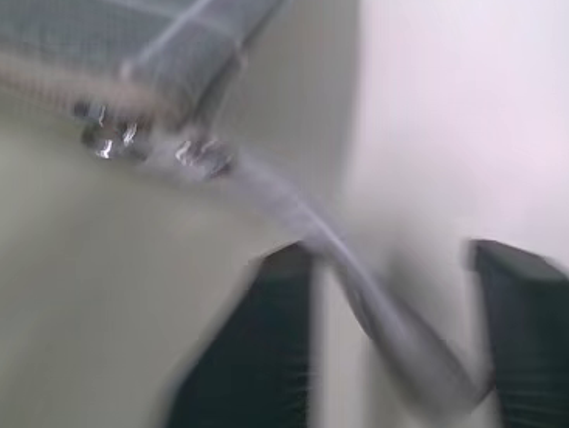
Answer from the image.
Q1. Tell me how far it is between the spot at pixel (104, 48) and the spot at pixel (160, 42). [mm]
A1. 9 millimeters

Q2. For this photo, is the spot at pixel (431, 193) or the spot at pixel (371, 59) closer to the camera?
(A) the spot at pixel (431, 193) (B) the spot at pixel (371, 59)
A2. (A)

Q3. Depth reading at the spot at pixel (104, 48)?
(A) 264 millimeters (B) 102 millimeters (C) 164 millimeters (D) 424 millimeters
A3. (B)

